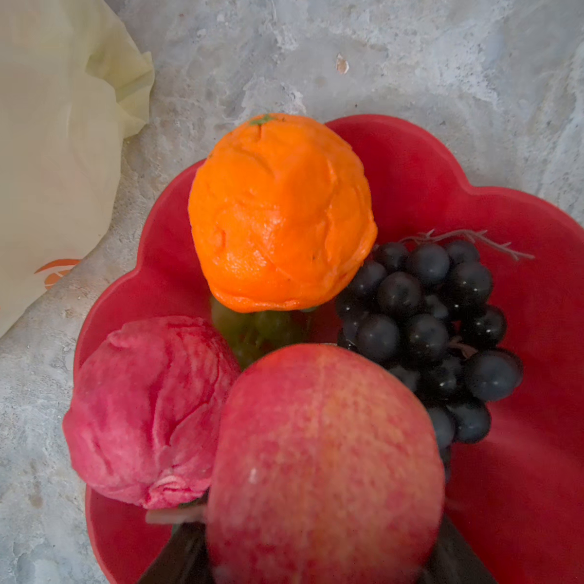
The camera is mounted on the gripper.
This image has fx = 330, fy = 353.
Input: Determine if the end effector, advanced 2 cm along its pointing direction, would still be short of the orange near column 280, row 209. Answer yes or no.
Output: Yes
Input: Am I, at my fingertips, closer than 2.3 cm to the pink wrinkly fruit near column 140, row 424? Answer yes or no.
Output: No
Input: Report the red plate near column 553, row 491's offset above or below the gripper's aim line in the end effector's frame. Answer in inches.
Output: It's 1.7 in down in the gripper's frame.
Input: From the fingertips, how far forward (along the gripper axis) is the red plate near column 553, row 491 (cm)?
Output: Still 3.1 cm.
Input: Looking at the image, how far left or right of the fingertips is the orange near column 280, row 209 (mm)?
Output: Best guess: 11 mm left.
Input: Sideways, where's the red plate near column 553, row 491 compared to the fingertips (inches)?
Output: Best guess: 4.1 in right.
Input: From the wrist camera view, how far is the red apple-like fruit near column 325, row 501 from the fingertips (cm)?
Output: Distance is 3.2 cm.
